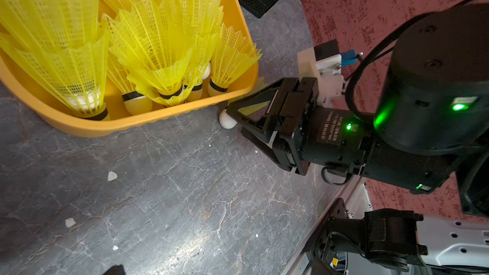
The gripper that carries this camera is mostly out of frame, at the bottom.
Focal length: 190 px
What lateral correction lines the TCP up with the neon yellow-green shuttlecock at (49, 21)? left by 9.5 cm
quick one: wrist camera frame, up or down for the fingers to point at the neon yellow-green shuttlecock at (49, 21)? up
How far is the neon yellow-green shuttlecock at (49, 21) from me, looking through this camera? 10.9 cm
